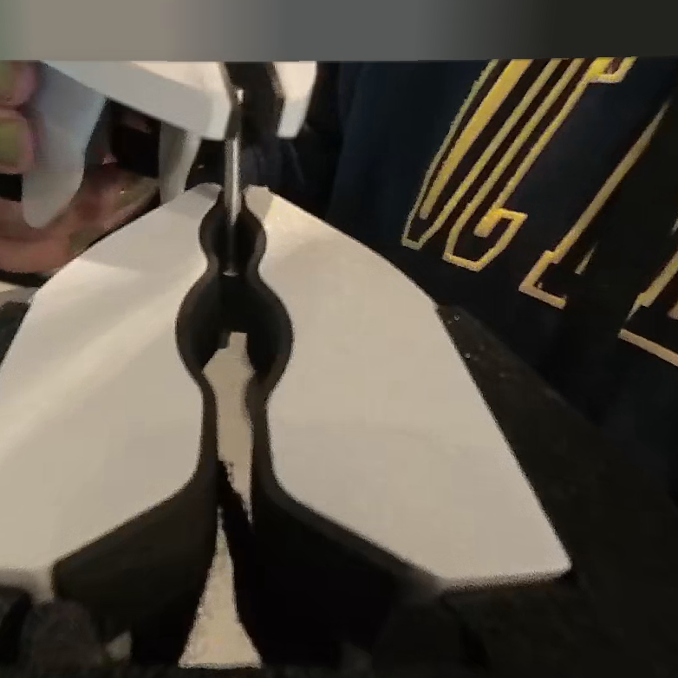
Question: Compute the depth of the spot at column 649, row 486 in camera coordinates. Answer in a sentence.
Answer: In camera coordinates, the spot at column 649, row 486 has a depth of 8.1 cm.

Question: Please report the distance between the lens and the spot at column 100, row 346. Answer in a sentence.
Answer: In this image, the depth of the spot at column 100, row 346 is roughly 8.6 cm.

Question: Which has the larger depth value, the spot at column 441, row 93 or the spot at column 456, row 596? Answer in a sentence.
Answer: Comparing the spot at column 456, row 596 and the spot at column 441, row 93, the more distant object is the spot at column 441, row 93.

Question: The spot at column 33, row 551 is how far from the camera? Answer in a sentence.
Answer: The camera is separated from the spot at column 33, row 551 by 6.5 cm.

Question: Not the pixel distance, the real one: how far is the spot at column 456, row 596 from the spot at column 441, row 93? Answer in a sentence.
Answer: The segment joining the spot at column 456, row 596 and the spot at column 441, row 93 has a length of 20.0 cm.

Question: Tell which is farther away: the spot at column 212, row 462 or the spot at column 619, row 356. Answer in a sentence.
Answer: In this photo, of the spot at column 212, row 462 and the spot at column 619, row 356, the more distant one is the spot at column 619, row 356.

